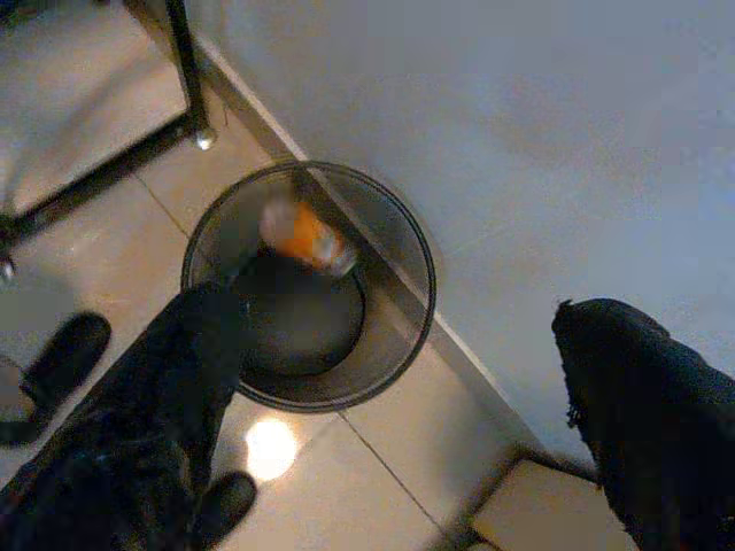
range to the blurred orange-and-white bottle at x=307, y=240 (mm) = 589
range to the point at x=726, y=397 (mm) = 63
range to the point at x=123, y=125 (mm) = 645
